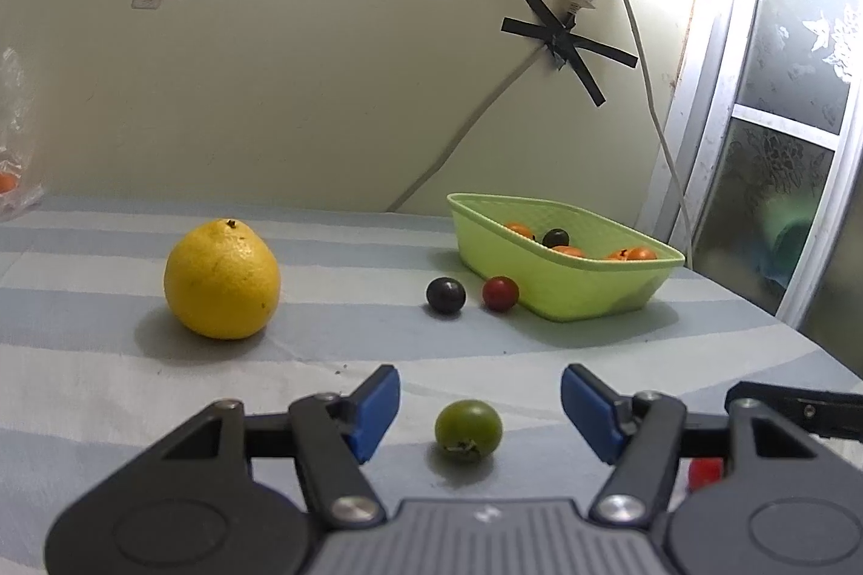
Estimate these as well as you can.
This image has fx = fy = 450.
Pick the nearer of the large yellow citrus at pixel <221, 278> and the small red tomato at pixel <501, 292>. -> the large yellow citrus
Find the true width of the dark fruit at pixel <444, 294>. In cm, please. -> 2.6 centimeters
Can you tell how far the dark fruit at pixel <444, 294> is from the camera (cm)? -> 29.9 centimeters
